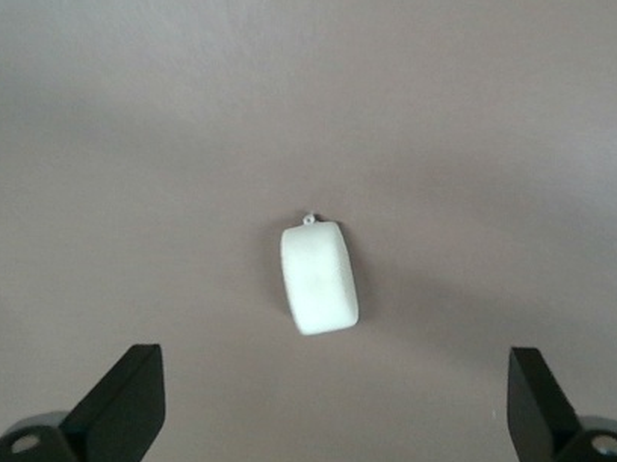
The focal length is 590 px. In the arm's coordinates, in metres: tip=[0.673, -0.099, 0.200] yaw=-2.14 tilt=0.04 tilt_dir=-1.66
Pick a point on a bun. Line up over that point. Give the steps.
Bun: at (319, 275)
Going straight down, the gripper lands at: (344, 245)
Gap right in the picture ≈ -0.014 m
Gap up in the picture ≈ -0.015 m
Picture right, in the arm's axes = (cos(yaw), sin(yaw)) = (cos(-2.14), sin(-2.14)) = (-0.539, -0.842)
Picture up, in the arm's axes = (-sin(yaw), cos(yaw)) = (0.842, -0.539)
Move = gap right × picture right + gap up × picture up = -0.014 × (-0.539, -0.842) + (-0.015) × (0.842, -0.539) = (-0.005, 0.020) m
Target = tip + move = (0.673, -0.099) + (-0.005, 0.020) = (0.668, -0.079) m
Length of the move = √((-0.005)² + 0.020²) = 0.021 m
Lined up before the move (within 0.02 m)? 0.021 ≥ 0.02, so no
